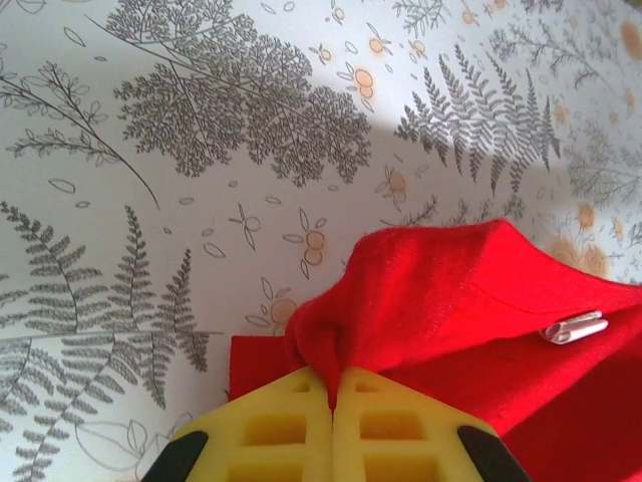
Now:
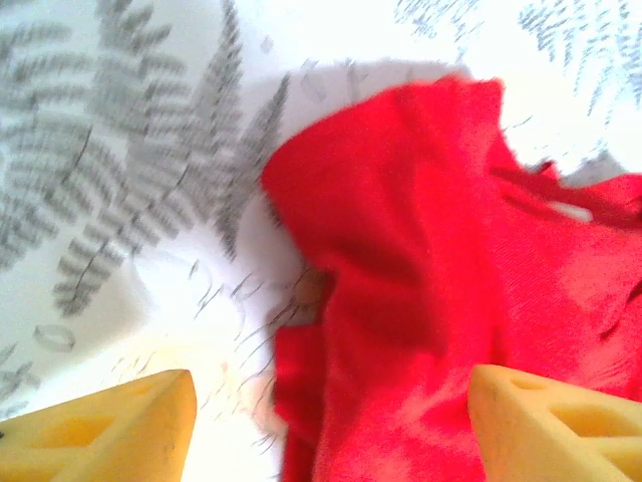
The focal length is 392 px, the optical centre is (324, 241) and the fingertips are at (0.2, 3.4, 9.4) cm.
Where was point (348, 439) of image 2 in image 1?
out of view
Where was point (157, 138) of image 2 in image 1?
[86, 330]
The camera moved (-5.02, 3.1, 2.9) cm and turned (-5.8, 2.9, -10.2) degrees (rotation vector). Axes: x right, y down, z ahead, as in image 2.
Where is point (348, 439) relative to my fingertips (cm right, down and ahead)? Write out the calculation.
In image 1: out of view, so can't triangulate
Depth ≈ 10.9 cm
Right of the camera = (x - centre x) * depth / focal length = (348 - 324) * 10.9 / 392 = 0.7 cm
Down from the camera = (y - centre y) * depth / focal length = (439 - 241) * 10.9 / 392 = 5.5 cm
From the fingertips = (right, down, depth) - fingertips = (0.7, 5.5, 10.9) - (0.2, 3.4, 9.4) = (0.5, 2.1, 1.5) cm
Between the fingers? no
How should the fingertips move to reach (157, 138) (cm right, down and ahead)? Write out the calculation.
In image 1: (86, 330)
Lens distortion: small
Without the rotation = (86, 330) rotated by (5.8, -2.9, 10.2) degrees = (52, 246)
Parallax in y = 246 - 138 = 108 px
Pixels from centre = 246 - 241 = 5 px
Depth = (focal length * move down - pixels from centre * move ahead) / parallax = (392 * 3.1 - 5 * 2.9) / 108 = (1215.2 - 14.5) / 108 = 1200.7 / 108 = 11.1 cm
Right of the camera = (x - centre x) * depth / focal length = (157 - 324) * 11.1 / 392 = -4.7 cm
Down from the camera = (y - centre y) * depth / focal length = (138 - 241) * 11.1 / 392 = -2.9 cm
From the fingertips = (right, down, depth) - fingertips = (-4.7, -2.9, 11.1) - (0.2, 3.4, 9.4) = (-4.9, -6.3, 1.7) cm
Between the fingers? no
